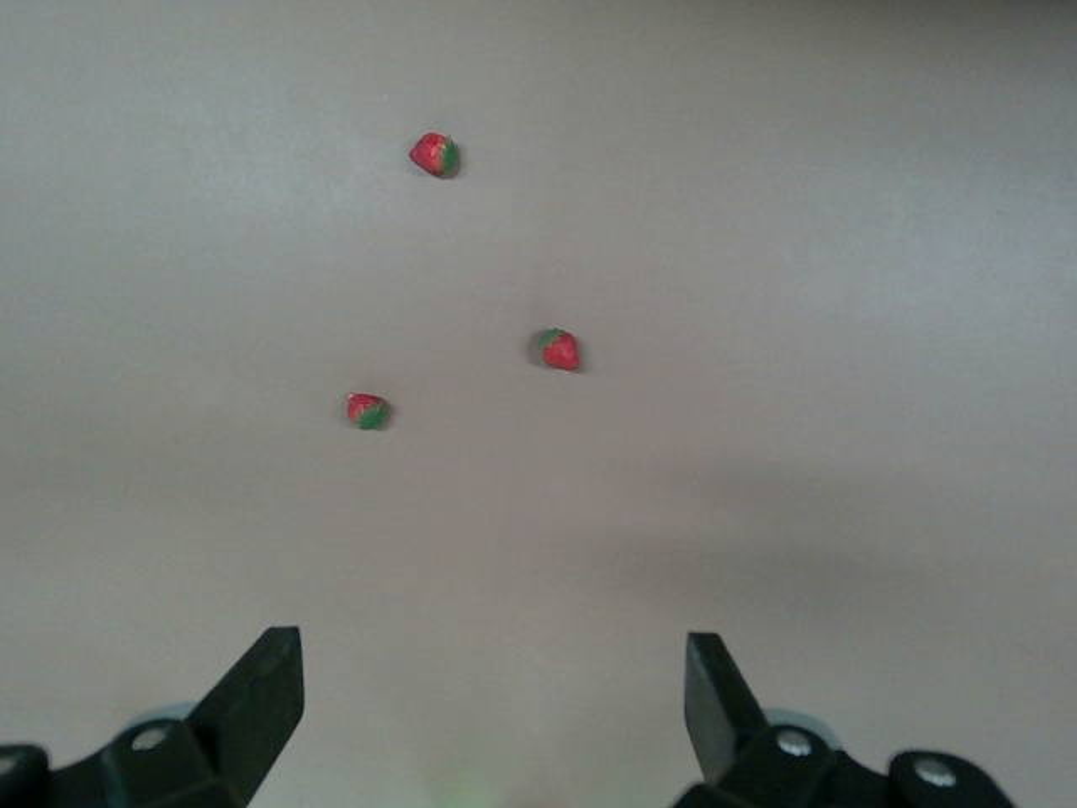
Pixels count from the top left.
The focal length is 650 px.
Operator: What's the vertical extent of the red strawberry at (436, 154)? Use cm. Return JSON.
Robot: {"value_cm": 2.3}
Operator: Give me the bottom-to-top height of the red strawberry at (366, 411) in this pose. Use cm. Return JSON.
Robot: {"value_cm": 1.8}
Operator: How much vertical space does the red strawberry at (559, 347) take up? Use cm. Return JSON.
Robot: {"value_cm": 2.2}
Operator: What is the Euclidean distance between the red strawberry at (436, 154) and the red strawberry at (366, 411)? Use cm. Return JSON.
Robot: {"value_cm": 22.4}
